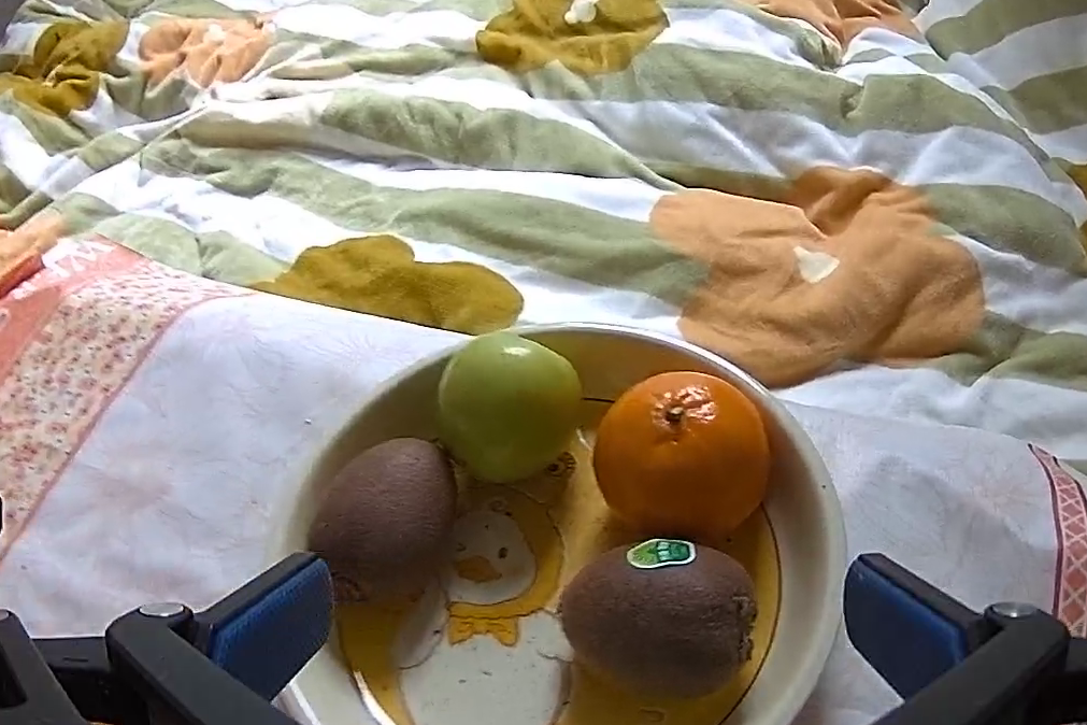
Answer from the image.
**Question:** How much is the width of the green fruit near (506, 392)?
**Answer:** roughly 0.052 m

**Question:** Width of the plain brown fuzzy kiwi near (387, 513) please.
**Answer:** Just about 0.049 m.

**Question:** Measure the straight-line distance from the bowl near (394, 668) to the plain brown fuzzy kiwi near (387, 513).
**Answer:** approx 0.056 m

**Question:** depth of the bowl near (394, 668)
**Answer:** I'd estimate 0.264 m.

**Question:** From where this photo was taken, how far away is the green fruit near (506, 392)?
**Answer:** It's roughly 0.286 m from the lens.

